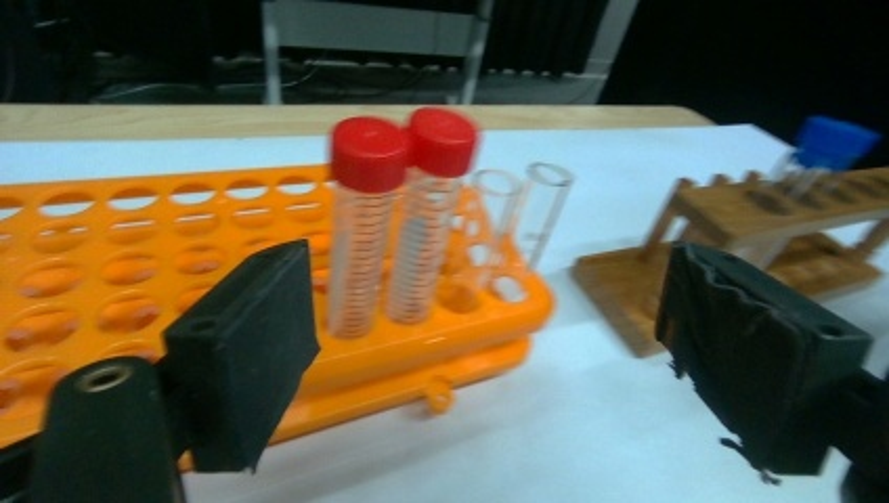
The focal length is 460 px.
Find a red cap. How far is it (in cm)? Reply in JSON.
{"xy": [367, 141], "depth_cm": 11.2}
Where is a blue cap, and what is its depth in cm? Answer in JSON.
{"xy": [835, 141], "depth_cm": 19.3}
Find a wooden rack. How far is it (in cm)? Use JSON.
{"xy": [743, 214], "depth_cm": 20.2}
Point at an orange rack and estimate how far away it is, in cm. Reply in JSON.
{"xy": [118, 246], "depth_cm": 17.0}
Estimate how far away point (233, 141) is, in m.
0.326
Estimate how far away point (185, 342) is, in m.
0.062
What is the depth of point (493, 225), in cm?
15.7
